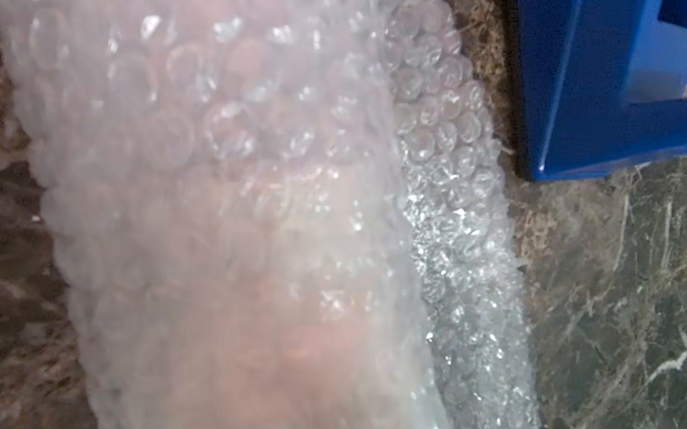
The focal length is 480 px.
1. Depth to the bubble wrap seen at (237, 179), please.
3.6 in from the camera.
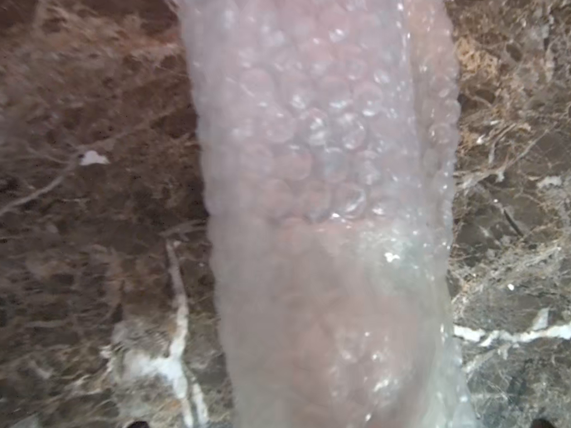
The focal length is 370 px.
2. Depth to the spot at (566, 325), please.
6.8 in from the camera.
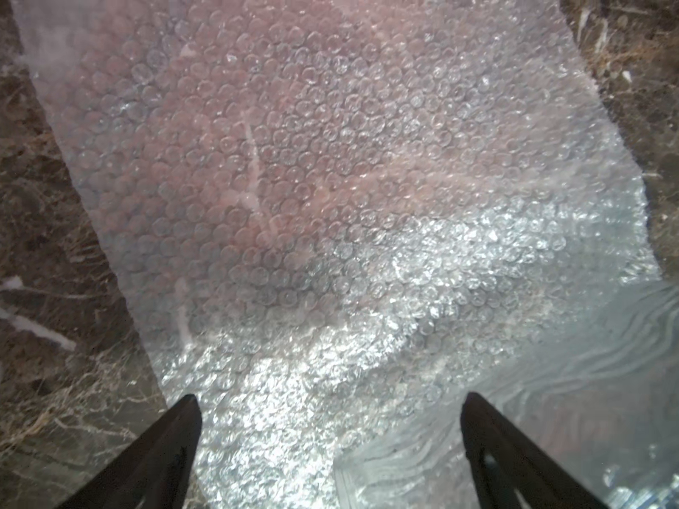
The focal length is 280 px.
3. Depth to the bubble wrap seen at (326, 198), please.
6.4 in from the camera.
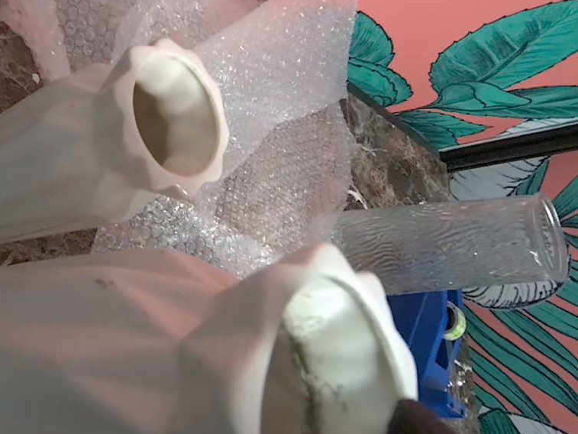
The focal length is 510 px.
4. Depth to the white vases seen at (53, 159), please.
6.7 in from the camera.
